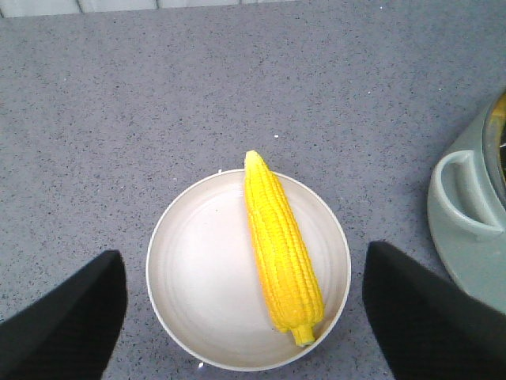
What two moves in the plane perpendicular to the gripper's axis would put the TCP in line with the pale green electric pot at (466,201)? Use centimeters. Move 18.2 cm right and 6.6 cm down.
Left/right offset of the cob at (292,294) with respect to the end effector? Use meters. Maybe 0.045 m right.
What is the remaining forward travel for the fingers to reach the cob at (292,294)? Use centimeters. About 17.3 cm.
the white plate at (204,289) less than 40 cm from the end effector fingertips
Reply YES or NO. YES
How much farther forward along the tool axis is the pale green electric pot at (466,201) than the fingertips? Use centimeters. I'd say 18.4 cm.
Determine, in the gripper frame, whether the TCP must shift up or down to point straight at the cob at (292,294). In the tool frame, the vertical direction toward the cob at (292,294) is down.
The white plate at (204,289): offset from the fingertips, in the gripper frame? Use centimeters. It's 3.5 cm left, 17.4 cm down and 21.4 cm forward in the gripper's frame.
